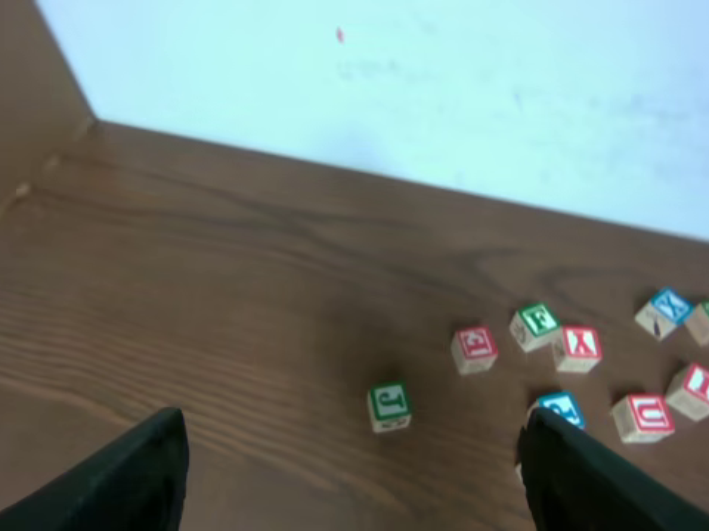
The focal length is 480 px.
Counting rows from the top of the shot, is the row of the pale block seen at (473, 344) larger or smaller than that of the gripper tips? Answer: The row number is smaller for the pale block seen at (473, 344).
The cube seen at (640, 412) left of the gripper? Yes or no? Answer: no
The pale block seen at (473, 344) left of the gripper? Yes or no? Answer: no
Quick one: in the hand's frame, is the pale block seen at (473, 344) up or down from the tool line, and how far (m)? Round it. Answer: Go 0.17 metres down.
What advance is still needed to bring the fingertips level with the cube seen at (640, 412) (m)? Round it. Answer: About 0.22 metres along the axis.
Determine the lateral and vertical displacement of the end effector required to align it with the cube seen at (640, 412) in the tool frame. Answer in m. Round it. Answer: Shift 0.24 metres right and 0.20 metres down.
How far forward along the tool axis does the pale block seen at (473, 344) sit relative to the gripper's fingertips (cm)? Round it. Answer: 28 centimetres or so.
